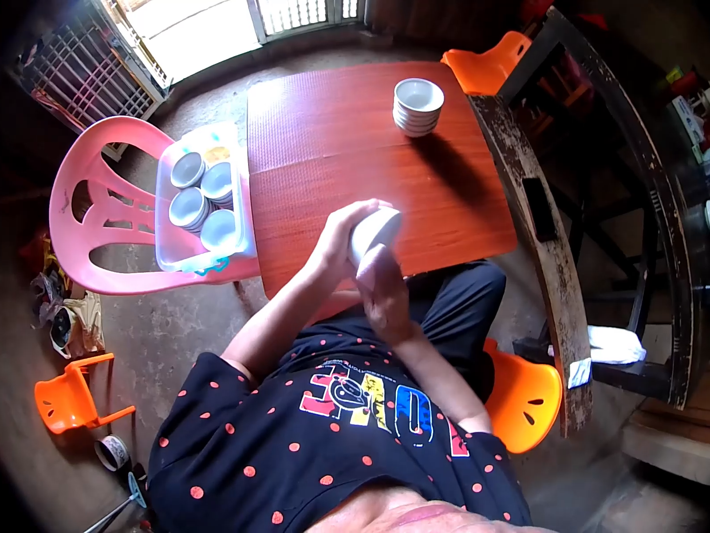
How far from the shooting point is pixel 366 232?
33.6 cm

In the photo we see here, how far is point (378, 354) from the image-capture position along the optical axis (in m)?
0.451

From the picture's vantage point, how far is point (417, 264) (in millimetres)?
534

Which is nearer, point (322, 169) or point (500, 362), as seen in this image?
point (322, 169)

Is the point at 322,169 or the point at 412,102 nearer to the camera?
the point at 412,102

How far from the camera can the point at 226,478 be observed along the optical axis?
0.457 ft

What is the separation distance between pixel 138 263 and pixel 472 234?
4.913 feet

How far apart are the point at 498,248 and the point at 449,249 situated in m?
0.128

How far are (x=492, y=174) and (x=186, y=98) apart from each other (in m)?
1.705

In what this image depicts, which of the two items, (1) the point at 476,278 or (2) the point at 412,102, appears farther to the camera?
(1) the point at 476,278

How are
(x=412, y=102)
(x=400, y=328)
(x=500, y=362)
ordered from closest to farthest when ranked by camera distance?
(x=400, y=328) → (x=412, y=102) → (x=500, y=362)

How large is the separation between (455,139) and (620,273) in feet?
4.044

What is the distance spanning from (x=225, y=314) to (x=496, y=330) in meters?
1.226

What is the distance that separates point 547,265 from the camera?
23.23 inches

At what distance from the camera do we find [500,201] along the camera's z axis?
1.871 feet

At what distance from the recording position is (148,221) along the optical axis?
0.566m

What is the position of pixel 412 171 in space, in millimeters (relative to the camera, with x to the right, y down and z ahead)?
(126, -212, 575)

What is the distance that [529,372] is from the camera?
0.672 meters

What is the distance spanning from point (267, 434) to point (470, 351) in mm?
434

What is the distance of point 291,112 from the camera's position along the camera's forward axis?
58.3cm

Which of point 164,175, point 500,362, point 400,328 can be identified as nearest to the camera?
point 400,328

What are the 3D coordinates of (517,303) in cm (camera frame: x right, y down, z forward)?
(74.4, 17.4, 109.2)

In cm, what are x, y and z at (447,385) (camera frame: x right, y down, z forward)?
(14.3, 18.7, 38.3)
